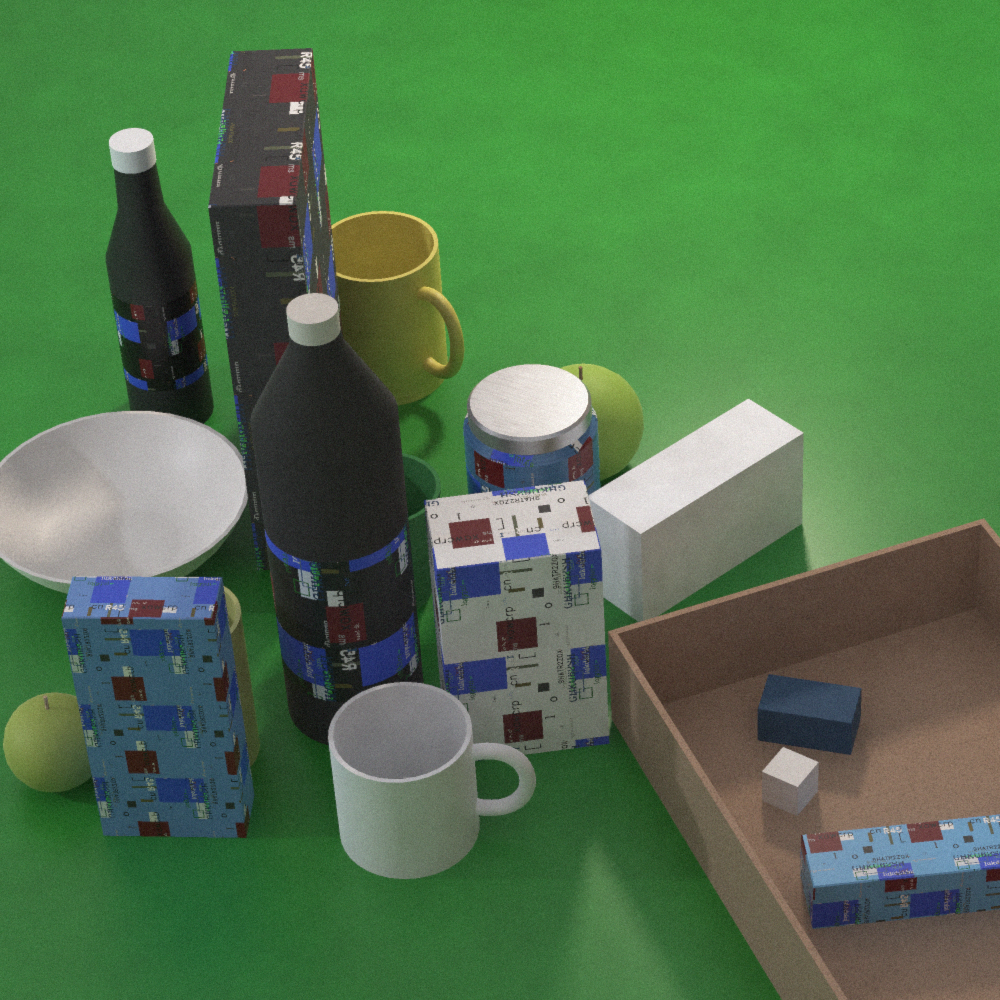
Is pixel column 65, row 101 more in the foreground than the cube near column 790, row 781? Write 1 for yes and 0 for no.
0
I want to know how far the bottle near column 334, row 521 is from the camera. A rough figure will do.
179 centimetres
For this image, is pixel column 517, row 528 less than 90 centimetres away from the camera? Write 1 for yes and 0 for no.
0
How far is it from the bottle near column 334, row 521 over to the block near column 809, row 714? A rough figure will do.
32 centimetres
Which sits in front relative to the camera, the block near column 809, row 714 or pixel column 774, row 197?
the block near column 809, row 714
Pixel column 936, row 967 and the cube near column 790, row 781: distance? A rough figure will do.
15 centimetres
Checking: how far is pixel column 177, row 698 from my camera right now? A rough figure will do.
178 centimetres
